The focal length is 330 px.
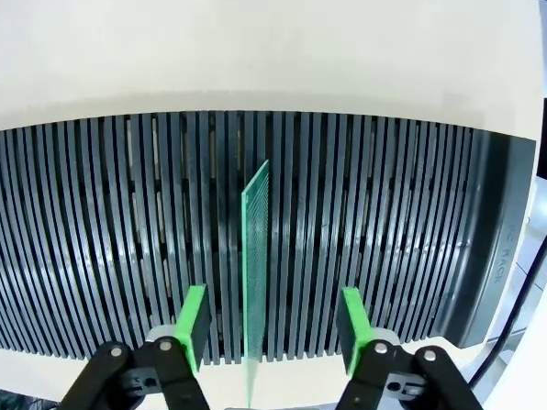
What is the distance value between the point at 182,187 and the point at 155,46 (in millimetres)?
90

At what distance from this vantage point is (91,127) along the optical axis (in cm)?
16.6

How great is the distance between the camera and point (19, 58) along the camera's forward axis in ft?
0.520

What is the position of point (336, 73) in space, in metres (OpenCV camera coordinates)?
(0.040, -0.084, 0.197)

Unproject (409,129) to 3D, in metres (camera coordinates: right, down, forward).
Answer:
(0.086, -0.048, 0.191)

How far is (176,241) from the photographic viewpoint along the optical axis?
195 mm

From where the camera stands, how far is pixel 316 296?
21.8 centimetres

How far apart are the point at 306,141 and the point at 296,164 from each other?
0.015 m

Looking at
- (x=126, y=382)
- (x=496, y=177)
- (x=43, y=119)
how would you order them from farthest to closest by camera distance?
(x=496, y=177), (x=43, y=119), (x=126, y=382)

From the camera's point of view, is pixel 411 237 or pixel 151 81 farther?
pixel 411 237

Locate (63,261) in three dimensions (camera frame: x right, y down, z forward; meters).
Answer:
(-0.140, 0.037, 0.185)

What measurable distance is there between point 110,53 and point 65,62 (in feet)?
0.107

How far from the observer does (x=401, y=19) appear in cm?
19.0

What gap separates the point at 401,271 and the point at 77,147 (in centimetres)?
23.0

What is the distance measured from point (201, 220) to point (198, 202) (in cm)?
1.2

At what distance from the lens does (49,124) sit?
15.9 centimetres

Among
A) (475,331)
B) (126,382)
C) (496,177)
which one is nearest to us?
(126,382)

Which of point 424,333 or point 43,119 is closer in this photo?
point 43,119

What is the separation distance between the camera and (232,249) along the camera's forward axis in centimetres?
19.9

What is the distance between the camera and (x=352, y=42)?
0.192 m

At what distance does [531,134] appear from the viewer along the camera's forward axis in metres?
0.233

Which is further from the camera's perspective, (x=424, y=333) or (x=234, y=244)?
(x=424, y=333)

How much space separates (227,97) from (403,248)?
6.11 inches
